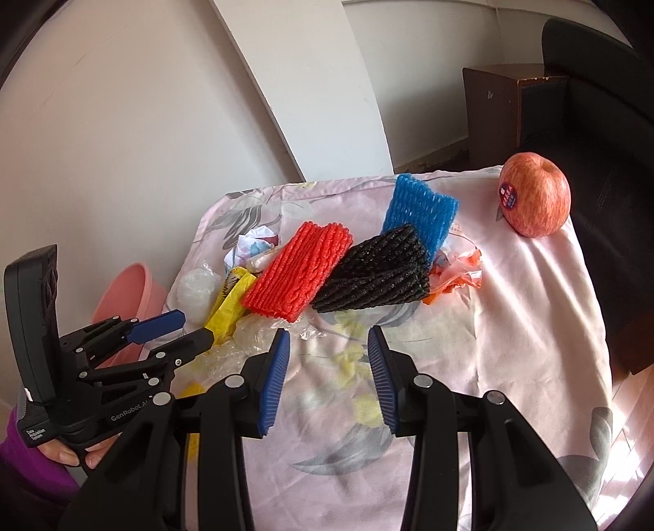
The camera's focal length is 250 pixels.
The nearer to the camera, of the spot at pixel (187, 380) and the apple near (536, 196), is the apple near (536, 196).
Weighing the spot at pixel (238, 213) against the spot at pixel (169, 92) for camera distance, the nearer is the spot at pixel (238, 213).
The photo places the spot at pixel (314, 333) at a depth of twenty-two centimetres.
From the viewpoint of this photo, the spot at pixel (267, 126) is sixty-one centimetres away.
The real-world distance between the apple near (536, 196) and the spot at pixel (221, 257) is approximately thirty-seven centimetres.
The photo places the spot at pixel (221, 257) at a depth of thirty-three centimetres.
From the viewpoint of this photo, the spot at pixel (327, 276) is eighteen centimetres away.
